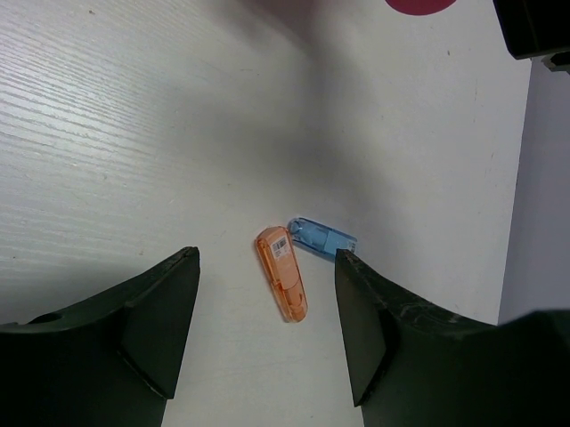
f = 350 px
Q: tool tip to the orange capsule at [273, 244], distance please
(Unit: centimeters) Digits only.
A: 11.3
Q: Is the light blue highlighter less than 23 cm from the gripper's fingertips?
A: yes
